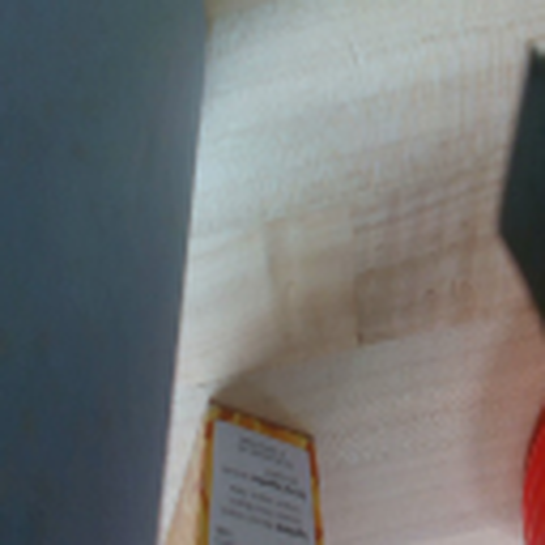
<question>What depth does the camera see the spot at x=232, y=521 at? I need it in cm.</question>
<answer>12.4 cm</answer>
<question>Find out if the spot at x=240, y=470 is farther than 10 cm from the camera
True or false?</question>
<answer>True</answer>
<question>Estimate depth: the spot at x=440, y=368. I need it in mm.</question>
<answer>142 mm</answer>
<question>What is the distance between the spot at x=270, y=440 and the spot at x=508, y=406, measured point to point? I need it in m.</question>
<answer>0.068 m</answer>
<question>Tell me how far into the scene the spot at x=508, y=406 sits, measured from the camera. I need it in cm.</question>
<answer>14.9 cm</answer>
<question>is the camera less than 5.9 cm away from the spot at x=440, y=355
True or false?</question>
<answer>False</answer>
